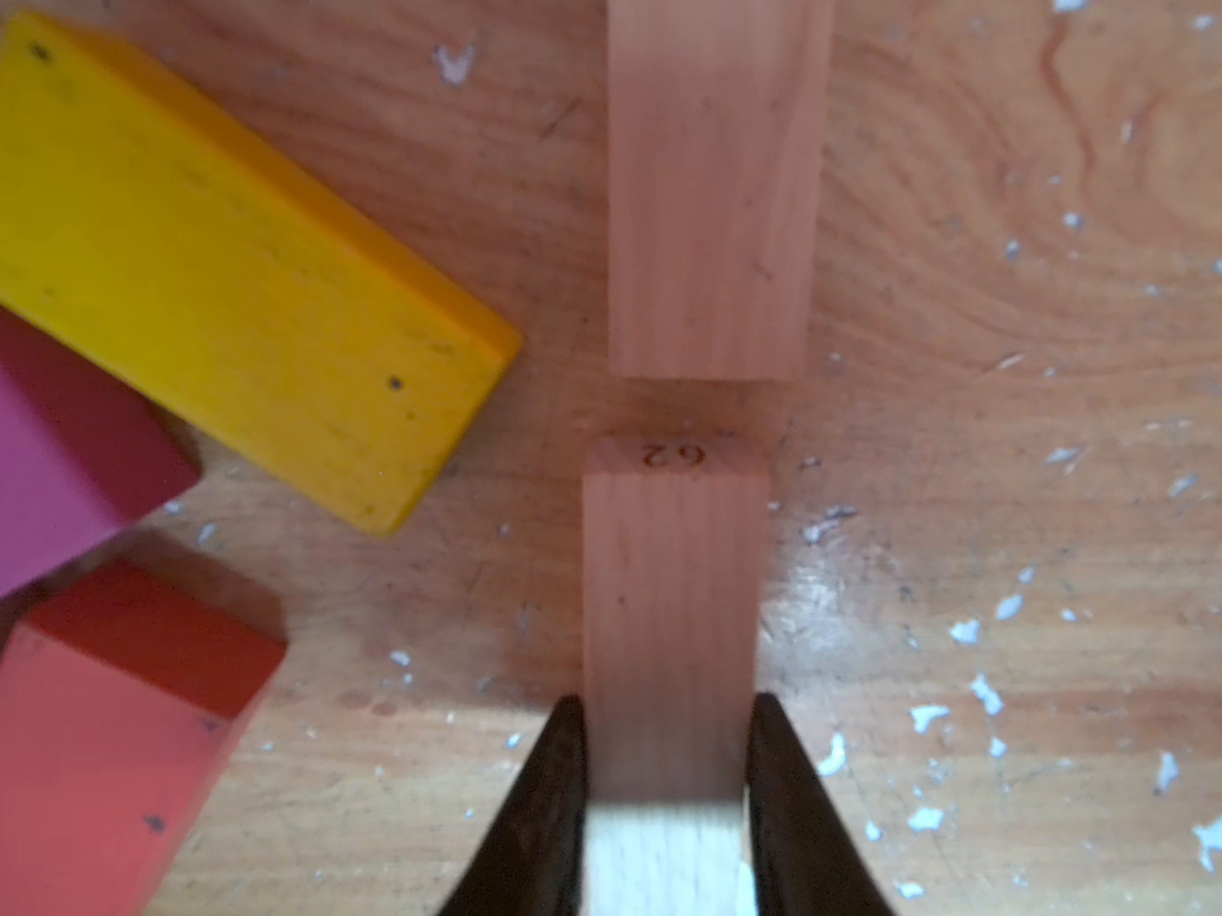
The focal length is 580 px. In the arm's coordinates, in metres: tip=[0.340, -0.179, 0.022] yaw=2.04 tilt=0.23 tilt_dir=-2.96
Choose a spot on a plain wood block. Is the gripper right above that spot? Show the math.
Plain wood block: pixel (670, 596)
Going straight down, the gripper lands at: (667, 724)
Offset right in the image ≈ 0.000 m
Offset up in the image ≈ 0.027 m
Image right, in the arm's axes = (cos(yaw), sin(yaw)) = (cos(2.04), sin(2.04)) = (-0.452, 0.892)
Image up, in the arm's axes = (-sin(yaw), cos(yaw)) = (-0.892, -0.452)
Move = offset right × image right + offset up × image up = 0.000 × (-0.452, 0.892) + 0.027 × (-0.892, -0.452) = (-0.024, -0.012) m
Goal = tip + move = (0.340, -0.179) + (-0.024, -0.012) = (0.316, -0.191) m
Distance to move = √((-0.024)² + (-0.012)²) = 0.027 m
Lined up (within 0.02 m)? 0.027 ≥ 0.02, so no
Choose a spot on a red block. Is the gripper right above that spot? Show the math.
Red block: pixel (84, 758)
Going straight down, the gripper lands at: (667, 724)
Offset right in the image ≈ -0.082 m
Offset up in the image ≈ 0.006 m (as if seen from straight overhead; perspective puts the point's pixel below the landing spot)
Image right, in the arm's axes = (cos(yaw), sin(yaw)) = (cos(2.04), sin(2.04)) = (-0.452, 0.892)
Image up, in the arm's axes = (-sin(yaw), cos(yaw)) = (-0.892, -0.452)
Move = offset right × image right + offset up × image up = -0.082 × (-0.452, 0.892) + 0.006 × (-0.892, -0.452) = (0.032, -0.076) m
Goal = tip + move = (0.340, -0.179) + (0.032, -0.076) = (0.372, -0.255) m
Distance to move = √(0.032² + (-0.076)²) = 0.082 m
Lined up (within 0.02 m)? 0.082 ≥ 0.02, so no
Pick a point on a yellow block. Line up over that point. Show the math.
Yellow block: pixel (210, 270)
Going straight down, the gripper lands at: (667, 724)
Offset right in the image ≈ -0.054 m
Offset up in the image ≈ 0.069 m
Image right, in the arm's axes = (cos(yaw), sin(yaw)) = (cos(2.04), sin(2.04)) = (-0.452, 0.892)
Image up, in the arm's axes = (-sin(yaw), cos(yaw)) = (-0.892, -0.452)
Move = offset right × image right + offset up × image up = -0.054 × (-0.452, 0.892) + 0.069 × (-0.892, -0.452) = (-0.037, -0.079) m
Goal = tip + move = (0.340, -0.179) + (-0.037, -0.079) = (0.303, -0.258) m
Distance to move = √((-0.037)² + (-0.079)²) = 0.087 m
Lined up already (within 0.02 m)? 0.087 ≥ 0.02, so no
